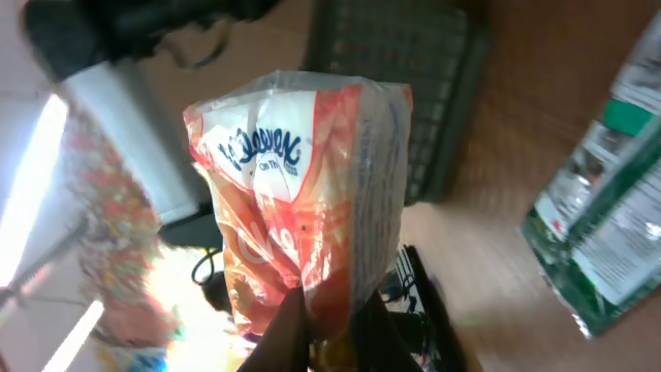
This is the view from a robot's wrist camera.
Input: How far is the surface at (263, 352) from the surface at (53, 244)? No need to be exact.
Output: 374 centimeters
Input: Estimate the camera's range to the surface at (626, 124). No need to be exact.
Output: 27 centimeters
Input: How far does the camera sit from the surface at (263, 352)? No need to be exact.
Output: 6 centimeters
Input: How far is the surface at (629, 261) from the surface at (122, 75)? No need to be exact.
Output: 48 centimeters
Input: Tell me the depth offset from the surface at (122, 75) to the surface at (102, 285). No need to be exact.
Output: 290 centimeters
